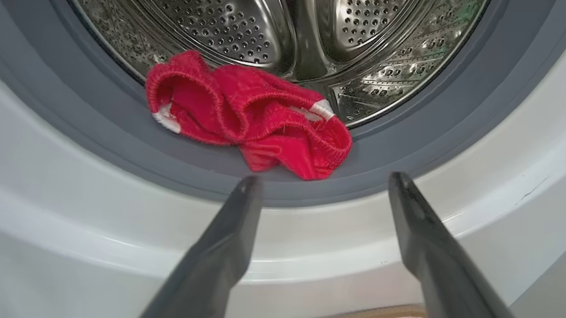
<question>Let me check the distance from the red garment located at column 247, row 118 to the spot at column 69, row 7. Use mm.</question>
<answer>Approximately 118 millimetres</answer>
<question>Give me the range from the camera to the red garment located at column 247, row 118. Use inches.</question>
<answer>Approximately 8.6 inches</answer>
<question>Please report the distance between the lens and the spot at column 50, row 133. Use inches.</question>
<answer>Approximately 6.9 inches</answer>
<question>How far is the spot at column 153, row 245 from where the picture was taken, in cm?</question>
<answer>Approximately 24.9 centimetres</answer>
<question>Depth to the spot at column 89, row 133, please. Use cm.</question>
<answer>Approximately 17.9 centimetres</answer>
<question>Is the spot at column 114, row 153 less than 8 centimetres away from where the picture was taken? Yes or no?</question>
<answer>No</answer>
